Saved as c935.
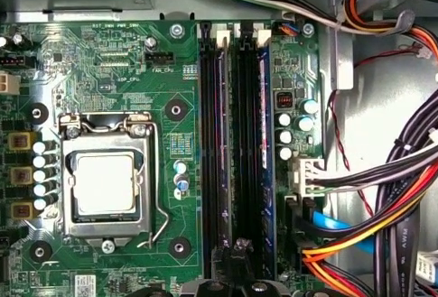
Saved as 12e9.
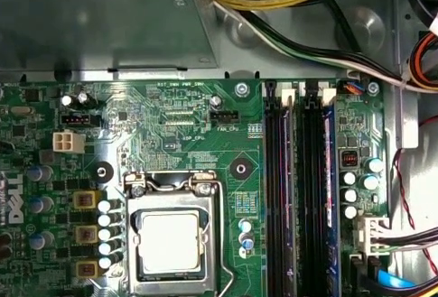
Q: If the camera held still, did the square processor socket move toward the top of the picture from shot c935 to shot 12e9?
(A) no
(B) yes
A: (A) no
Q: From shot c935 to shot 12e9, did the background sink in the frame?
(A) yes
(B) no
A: (A) yes
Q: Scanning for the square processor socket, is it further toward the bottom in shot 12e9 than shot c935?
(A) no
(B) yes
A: (B) yes
